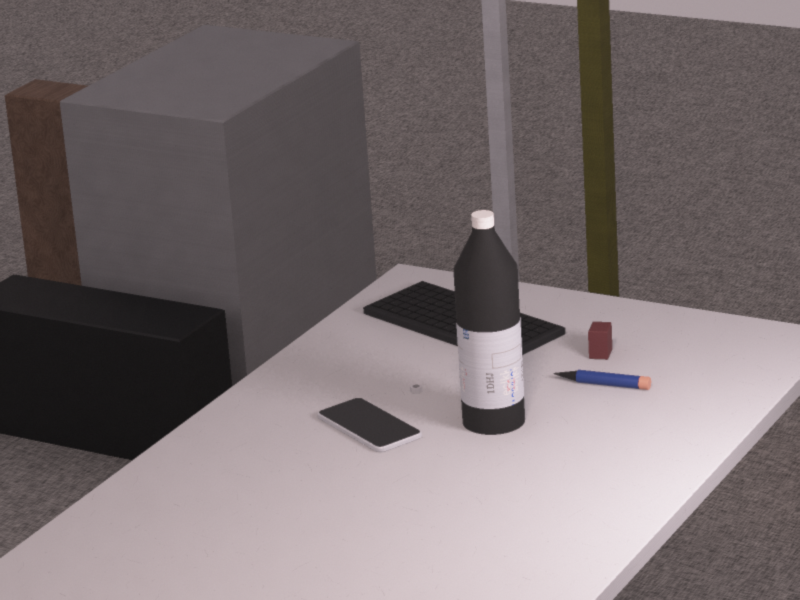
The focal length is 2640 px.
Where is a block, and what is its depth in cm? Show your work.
Pixel: (600, 340)
Edges: (600, 322), (600, 359)
Size in pixels = 359 - 322 = 37 px
Actual size ≈ 5.4 cm
Distance = focal length · actual size / size in pixels = 2640 · 5.4 / 37 = 385.3 cm
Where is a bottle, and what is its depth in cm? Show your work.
Pixel: (489, 332)
Edges: (482, 210), (494, 434)
Size in pixels = √((494 - 482)² + (434 - 210)²) = 224 px
Actual size ≈ 31.8 cm
Distance = focal length · actual size / size in pixels = 2640 · 31.8 / 224 = 374.8 cm
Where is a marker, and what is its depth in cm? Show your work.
Pixel: (608, 379)
Edges: (554, 373), (650, 383)
Size in pixels = √((650 - 554)² + (383 - 373)²) = 97 px
Actual size ≈ 14.5 cm
Distance = focal length · actual size / size in pixels = 2640 · 14.5 / 97 = 394.6 cm
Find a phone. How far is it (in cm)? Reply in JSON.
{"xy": [369, 424], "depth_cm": 369.6}
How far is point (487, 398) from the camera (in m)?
3.637
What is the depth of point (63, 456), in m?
5.839
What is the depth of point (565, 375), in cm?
379.8
